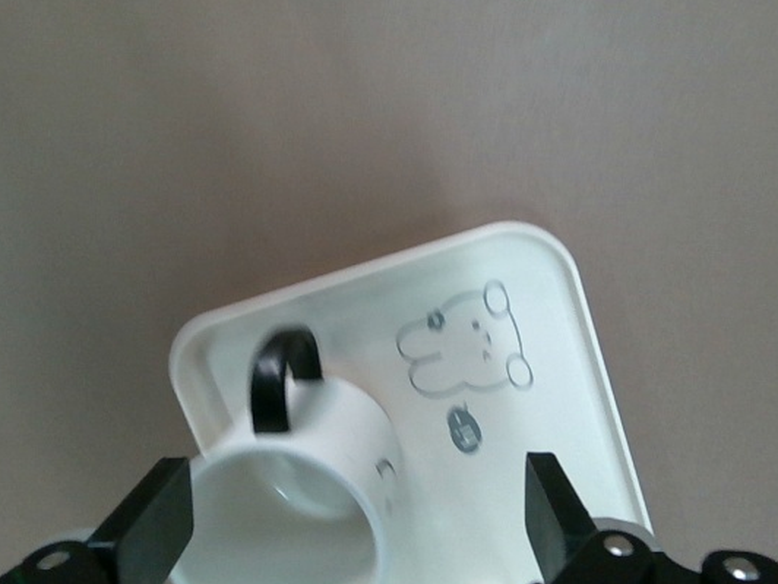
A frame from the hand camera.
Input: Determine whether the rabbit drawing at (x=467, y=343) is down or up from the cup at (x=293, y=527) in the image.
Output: up
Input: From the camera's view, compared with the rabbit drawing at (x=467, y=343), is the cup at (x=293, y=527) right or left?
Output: left
